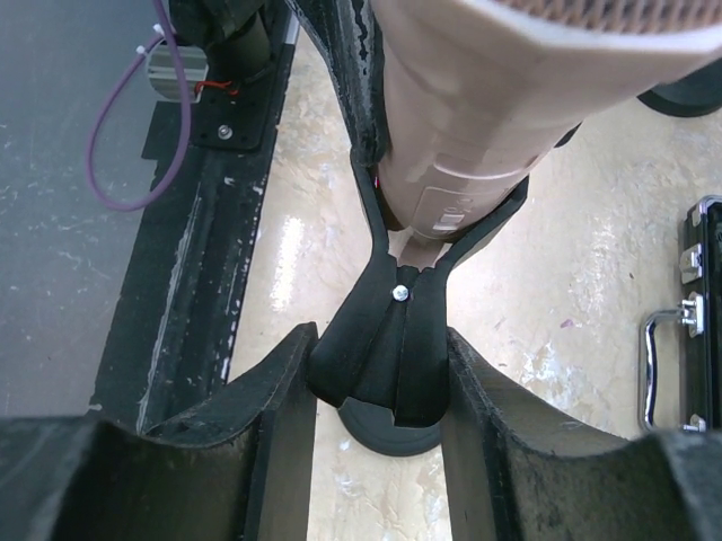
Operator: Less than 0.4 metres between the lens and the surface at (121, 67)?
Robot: No
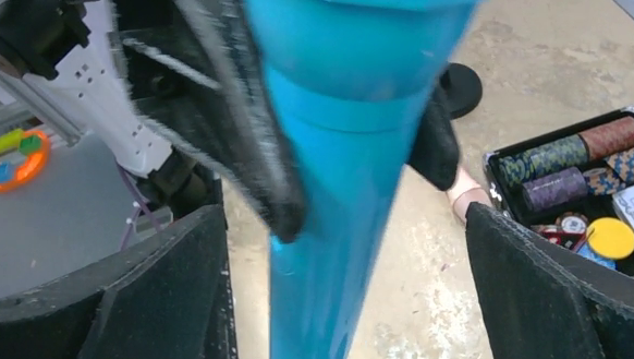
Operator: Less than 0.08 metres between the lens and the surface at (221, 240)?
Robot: No
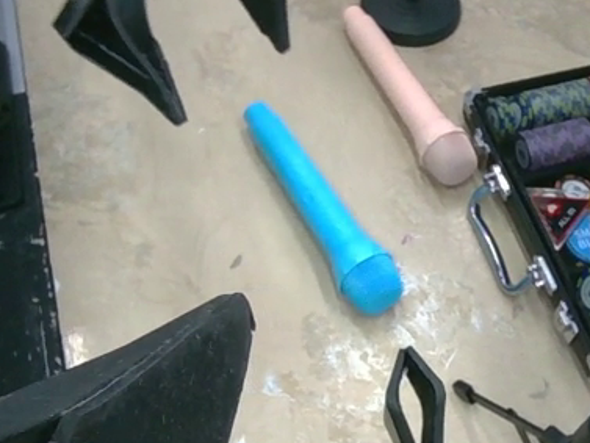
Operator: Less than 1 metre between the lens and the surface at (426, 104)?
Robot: Yes
